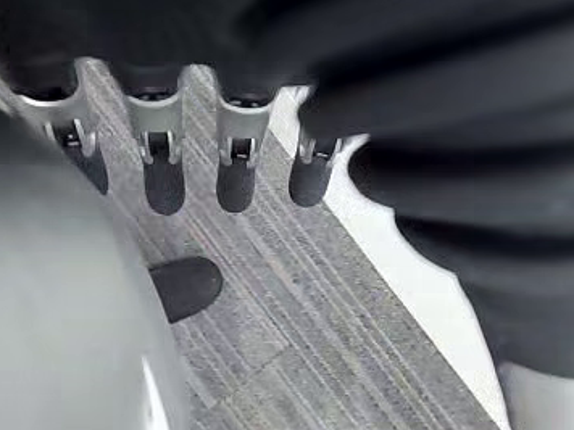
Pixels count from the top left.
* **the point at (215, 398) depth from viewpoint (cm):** 55
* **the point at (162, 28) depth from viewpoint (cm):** 7
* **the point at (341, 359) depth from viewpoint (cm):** 58
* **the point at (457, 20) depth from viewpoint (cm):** 5
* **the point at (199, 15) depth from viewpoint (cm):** 6
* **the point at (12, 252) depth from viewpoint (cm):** 10
